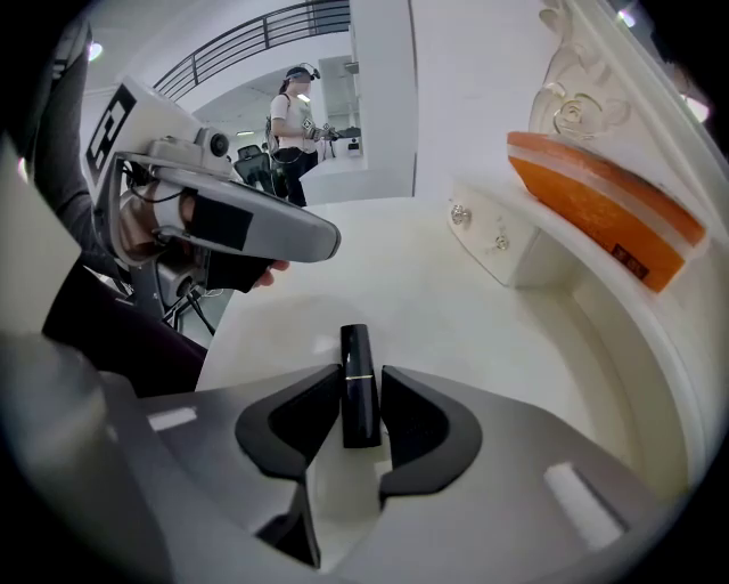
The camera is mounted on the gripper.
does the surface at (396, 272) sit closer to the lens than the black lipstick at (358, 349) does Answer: no
